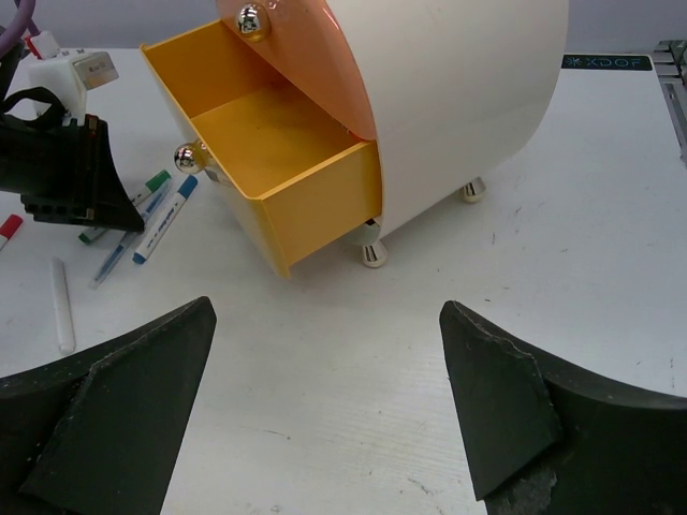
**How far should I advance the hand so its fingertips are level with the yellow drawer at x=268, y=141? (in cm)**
roughly 23.6 cm

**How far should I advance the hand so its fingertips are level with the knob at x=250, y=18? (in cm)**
roughly 20.3 cm

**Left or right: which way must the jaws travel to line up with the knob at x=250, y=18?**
left

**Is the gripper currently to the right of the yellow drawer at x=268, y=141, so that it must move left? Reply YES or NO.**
YES

